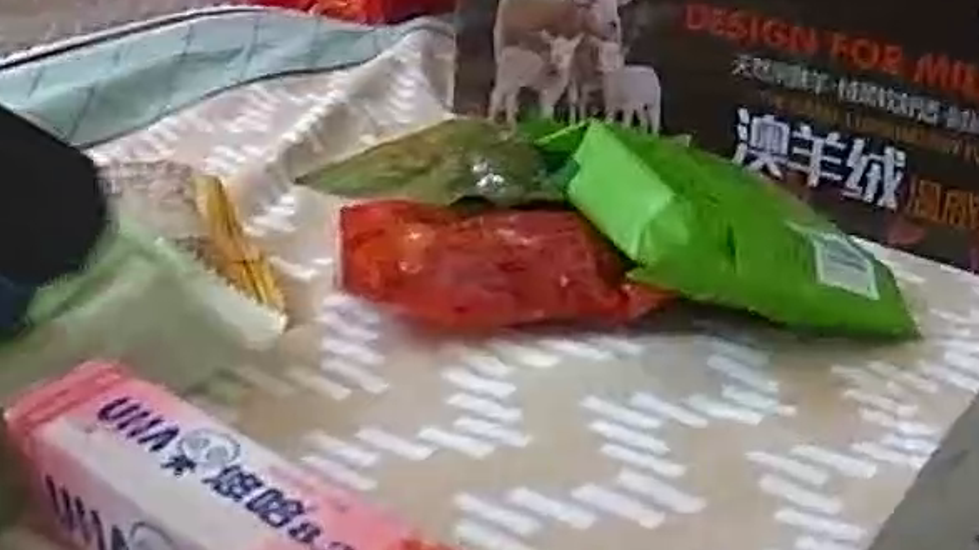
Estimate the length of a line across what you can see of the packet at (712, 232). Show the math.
Physical size ≈ 8.3 cm
Edges: (568, 172), (915, 318)
Apparent size = sqrt((915 - 568)^2 + (318 - 172)^2) = 376 px
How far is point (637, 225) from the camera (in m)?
0.248
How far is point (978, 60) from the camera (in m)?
0.278
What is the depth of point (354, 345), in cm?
25.7
